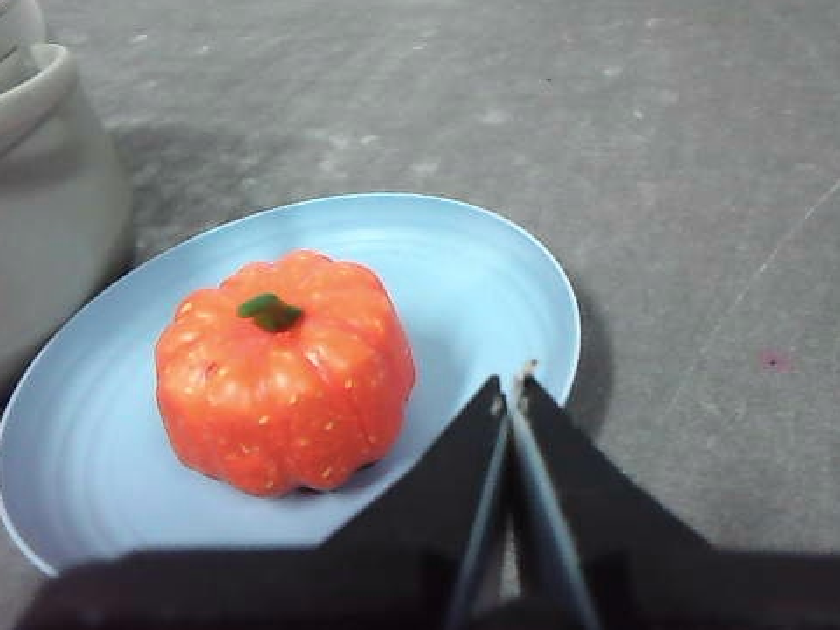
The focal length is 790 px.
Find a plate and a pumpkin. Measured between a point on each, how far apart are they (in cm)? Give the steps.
Plate: at (464, 266), depth: about 33.6 cm
Pumpkin: at (284, 371), depth: about 22.6 cm
Difference in the image plane: about 5.2 cm
Depth difference = 33.6 - 22.6 = 11.0 cm
Total distance = sqrt(difference in the image plane^2 + depth difference^2) = sqrt(5.2^2 + 11.0^2) = 12.2 cm
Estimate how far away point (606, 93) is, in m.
0.47
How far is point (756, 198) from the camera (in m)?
0.36
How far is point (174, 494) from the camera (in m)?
0.26
